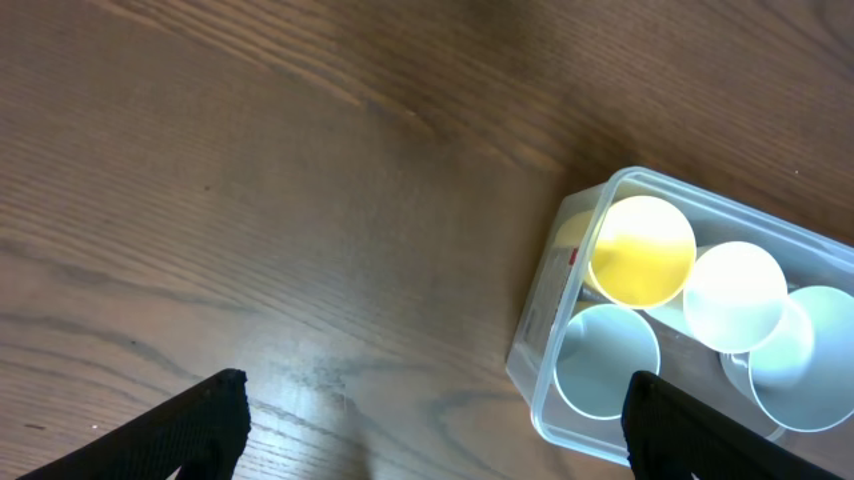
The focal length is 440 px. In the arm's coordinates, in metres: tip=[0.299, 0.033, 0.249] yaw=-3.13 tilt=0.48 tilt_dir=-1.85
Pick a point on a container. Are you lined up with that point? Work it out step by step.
Container: pixel (817, 260)
Where the gripper would land: (379, 283)
Offset right in the image ≈ 0.323 m
Offset up in the image ≈ 0.024 m
Image right, in the arm's axes = (cos(yaw), sin(yaw)) = (cos(-3.13), sin(-3.13)) = (-1.000, -0.012)
Image up, in the arm's axes = (-sin(yaw), cos(yaw)) = (0.012, -1.000)
Move = offset right × image right + offset up × image up = 0.323 × (-1.000, -0.012) + 0.024 × (0.012, -1.000) = (-0.323, -0.028) m
Goal = tip + move = (0.299, 0.033) + (-0.323, -0.028) = (-0.024, 0.005) m
Distance to move = √((-0.323)² + (-0.028)²) = 0.324 m
Lined up (within 0.02 m)? 0.324 ≥ 0.02, so no
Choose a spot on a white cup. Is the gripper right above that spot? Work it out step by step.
White cup: pixel (609, 347)
Where the gripper would land: (379, 283)
Offset right in the image ≈ 0.166 m
Offset up in the image ≈ -0.041 m
Image right, in the arm's axes = (cos(yaw), sin(yaw)) = (cos(-3.13), sin(-3.13)) = (-1.000, -0.012)
Image up, in the arm's axes = (-sin(yaw), cos(yaw)) = (0.012, -1.000)
Move = offset right × image right + offset up × image up = 0.166 × (-1.000, -0.012) + (-0.041) × (0.012, -1.000) = (-0.166, 0.039) m
Goal = tip + move = (0.299, 0.033) + (-0.166, 0.039) = (0.133, 0.072) m
Distance to move = √((-0.166)² + 0.039²) = 0.171 m
Lined up (within 0.02 m)? 0.171 ≥ 0.02, so no
